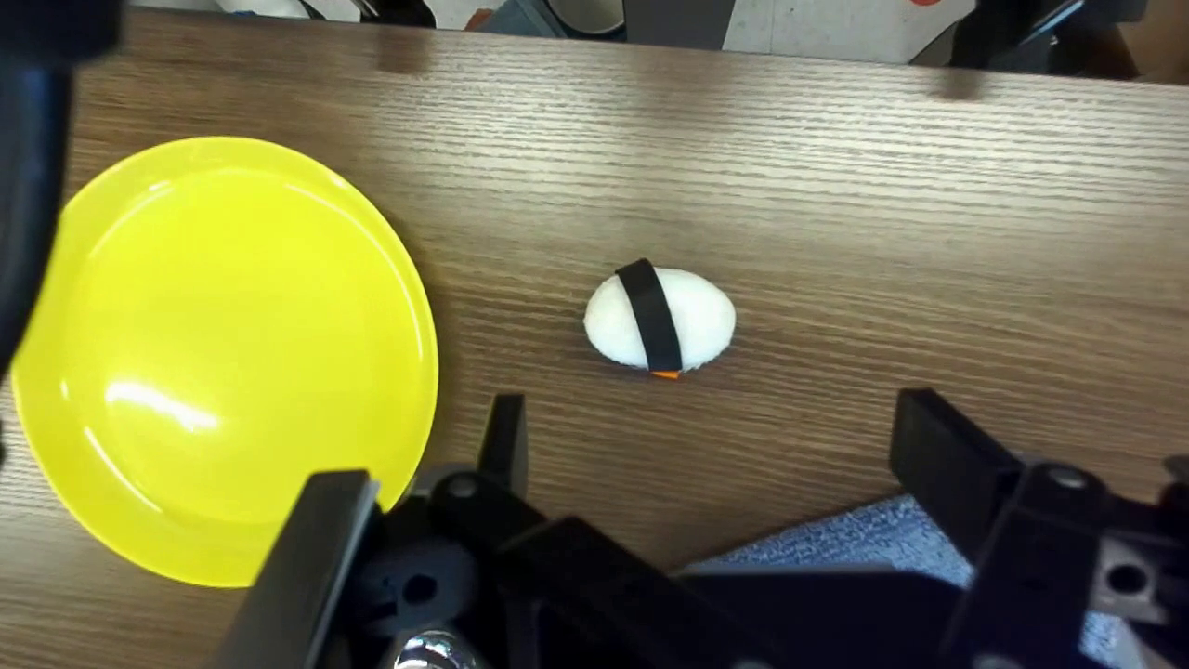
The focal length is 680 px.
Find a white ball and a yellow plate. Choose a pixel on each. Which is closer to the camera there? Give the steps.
White ball: at (699, 305), depth ≈ 27.2 cm
Yellow plate: at (225, 368), depth ≈ 30.8 cm
Comparison: 27.2 < 30.8
Answer: white ball
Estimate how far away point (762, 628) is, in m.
0.080
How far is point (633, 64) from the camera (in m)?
0.290
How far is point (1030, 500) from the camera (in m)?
0.107
